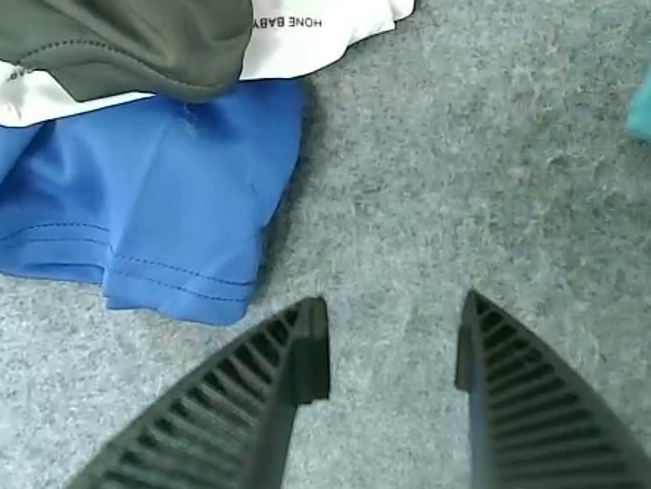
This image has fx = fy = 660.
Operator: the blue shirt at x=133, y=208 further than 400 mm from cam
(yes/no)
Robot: no
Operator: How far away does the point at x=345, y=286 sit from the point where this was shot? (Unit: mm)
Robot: 268 mm
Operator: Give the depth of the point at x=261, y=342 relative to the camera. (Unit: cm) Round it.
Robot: 12 cm
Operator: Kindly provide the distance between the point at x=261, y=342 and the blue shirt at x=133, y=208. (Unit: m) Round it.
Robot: 0.13 m
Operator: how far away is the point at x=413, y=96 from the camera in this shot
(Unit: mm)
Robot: 268 mm
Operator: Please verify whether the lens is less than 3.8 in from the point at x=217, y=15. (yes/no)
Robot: no
